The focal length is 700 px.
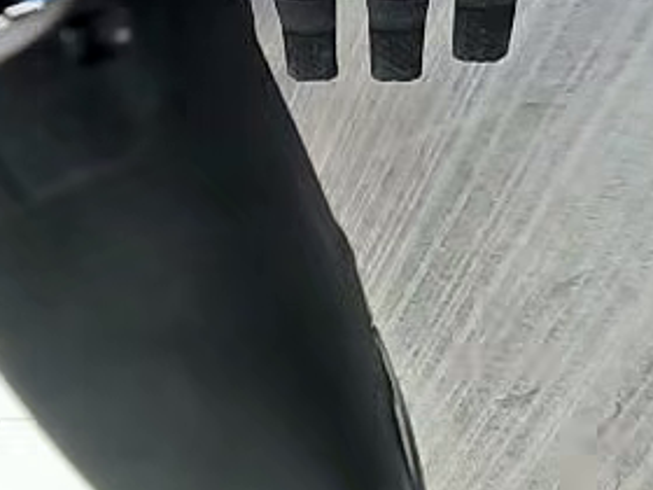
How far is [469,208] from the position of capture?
904mm

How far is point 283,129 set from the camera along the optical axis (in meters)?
0.059

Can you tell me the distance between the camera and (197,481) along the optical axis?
0.065 meters

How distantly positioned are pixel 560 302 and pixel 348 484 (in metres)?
0.763

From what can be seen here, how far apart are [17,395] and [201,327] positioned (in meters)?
0.018

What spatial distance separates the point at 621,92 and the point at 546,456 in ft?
1.316

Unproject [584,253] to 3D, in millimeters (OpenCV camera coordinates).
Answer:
(279, 8, 765)

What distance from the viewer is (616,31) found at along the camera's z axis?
0.729 metres

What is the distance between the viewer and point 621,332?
0.728m

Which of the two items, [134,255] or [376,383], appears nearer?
[134,255]

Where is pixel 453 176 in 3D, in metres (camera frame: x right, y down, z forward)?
(0.169, -0.092, 0.930)

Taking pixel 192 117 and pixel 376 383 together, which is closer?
pixel 192 117

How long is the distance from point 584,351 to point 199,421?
76.6 cm

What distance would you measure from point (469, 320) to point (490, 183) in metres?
0.174

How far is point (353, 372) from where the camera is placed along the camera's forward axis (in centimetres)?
6.6

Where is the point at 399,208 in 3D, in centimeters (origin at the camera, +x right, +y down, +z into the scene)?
(10.6, -5.3, 102.2)

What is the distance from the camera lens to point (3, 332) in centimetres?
5.5

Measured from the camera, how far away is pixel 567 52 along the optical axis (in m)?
0.782

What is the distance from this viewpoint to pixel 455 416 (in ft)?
3.000

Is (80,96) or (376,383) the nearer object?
(80,96)
